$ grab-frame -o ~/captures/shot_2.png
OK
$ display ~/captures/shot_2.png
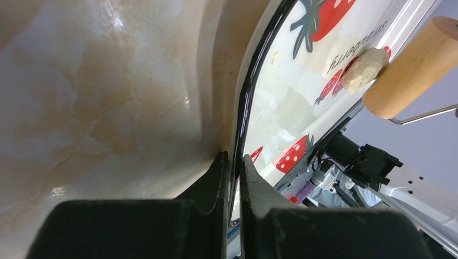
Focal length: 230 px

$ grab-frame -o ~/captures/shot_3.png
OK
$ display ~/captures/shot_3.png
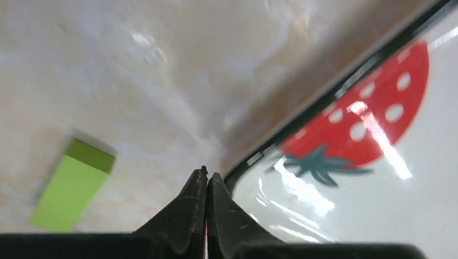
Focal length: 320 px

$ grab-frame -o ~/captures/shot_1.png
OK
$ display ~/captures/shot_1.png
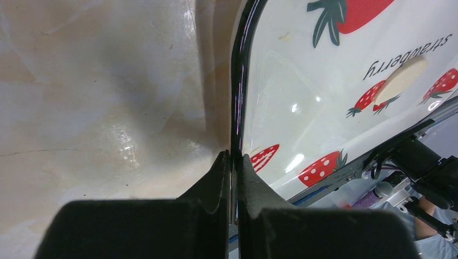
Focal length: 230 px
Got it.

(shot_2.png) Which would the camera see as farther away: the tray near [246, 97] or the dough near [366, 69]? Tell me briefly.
The dough is more distant.
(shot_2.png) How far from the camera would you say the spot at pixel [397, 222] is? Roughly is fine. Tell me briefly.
It's about 3 cm away.
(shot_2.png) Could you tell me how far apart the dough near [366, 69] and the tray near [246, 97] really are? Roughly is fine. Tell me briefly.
Roughly 17 cm.
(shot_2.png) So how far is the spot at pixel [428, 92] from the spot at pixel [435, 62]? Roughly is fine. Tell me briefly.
Around 61 cm.
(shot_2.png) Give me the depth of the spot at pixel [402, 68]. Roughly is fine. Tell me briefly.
That's 21 cm.
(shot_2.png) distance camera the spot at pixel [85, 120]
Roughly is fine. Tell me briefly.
It's about 6 cm away.
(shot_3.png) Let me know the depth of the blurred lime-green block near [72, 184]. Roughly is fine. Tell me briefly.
Somewhere near 16 cm.
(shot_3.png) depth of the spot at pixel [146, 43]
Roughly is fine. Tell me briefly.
Maybe 13 cm.
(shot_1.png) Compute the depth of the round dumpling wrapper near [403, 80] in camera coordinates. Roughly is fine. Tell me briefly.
22 cm or so.
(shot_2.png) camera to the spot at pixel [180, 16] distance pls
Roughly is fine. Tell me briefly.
The depth is 6 cm.
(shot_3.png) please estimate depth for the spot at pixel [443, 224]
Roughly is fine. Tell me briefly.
Around 20 cm.
